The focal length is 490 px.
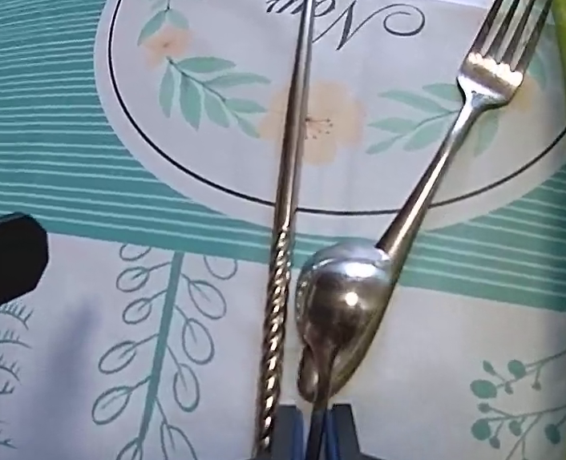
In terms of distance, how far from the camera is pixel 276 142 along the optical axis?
15.4cm

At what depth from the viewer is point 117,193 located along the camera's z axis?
0.515 ft

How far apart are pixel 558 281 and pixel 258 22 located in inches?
5.40

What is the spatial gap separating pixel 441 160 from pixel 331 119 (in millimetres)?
37

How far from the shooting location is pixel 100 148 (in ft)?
0.539

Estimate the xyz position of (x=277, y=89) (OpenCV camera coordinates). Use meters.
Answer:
(-0.002, -0.048, 0.161)

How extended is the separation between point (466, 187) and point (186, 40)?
4.52 inches

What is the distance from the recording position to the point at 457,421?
0.119 m

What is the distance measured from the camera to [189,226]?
0.149 metres

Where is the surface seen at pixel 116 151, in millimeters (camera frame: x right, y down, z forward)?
(-58, -28, 163)

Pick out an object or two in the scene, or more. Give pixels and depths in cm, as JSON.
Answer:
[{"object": "spoon", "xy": [339, 302], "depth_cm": 12.6}, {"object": "desk", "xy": [29, 126], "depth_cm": 17.4}]

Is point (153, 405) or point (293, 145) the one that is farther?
point (293, 145)

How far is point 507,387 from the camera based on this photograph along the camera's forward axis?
0.394 ft

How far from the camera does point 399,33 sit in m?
0.164

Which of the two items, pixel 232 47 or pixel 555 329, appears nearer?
pixel 555 329

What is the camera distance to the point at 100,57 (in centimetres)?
18.0

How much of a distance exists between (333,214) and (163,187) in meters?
0.055
